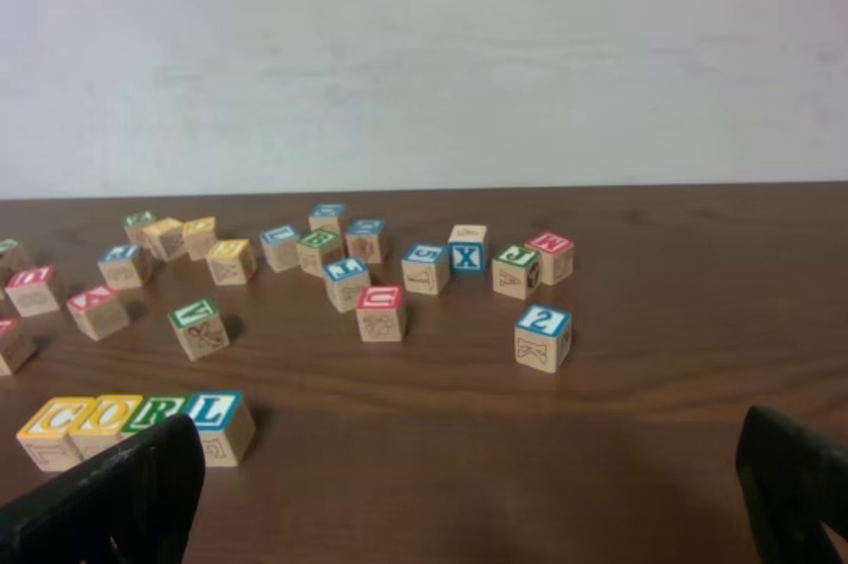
Relative to my fingers, the cropped cube at (x=427, y=270) is on my left.
The forward offset of the cropped cube at (x=427, y=270) from the gripper's fingertips along the approach axis is 315 millimetres.
